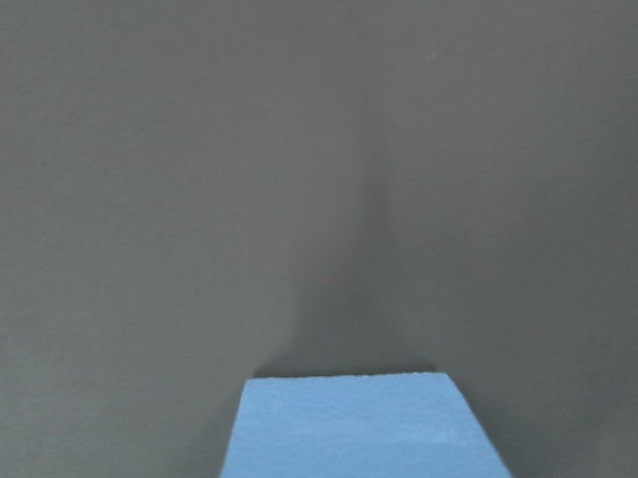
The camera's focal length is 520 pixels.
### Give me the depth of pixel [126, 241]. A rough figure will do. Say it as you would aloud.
fifteen centimetres

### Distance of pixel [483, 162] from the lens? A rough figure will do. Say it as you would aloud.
fifteen centimetres

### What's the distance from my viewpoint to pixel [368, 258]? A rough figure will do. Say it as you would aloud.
fifteen centimetres

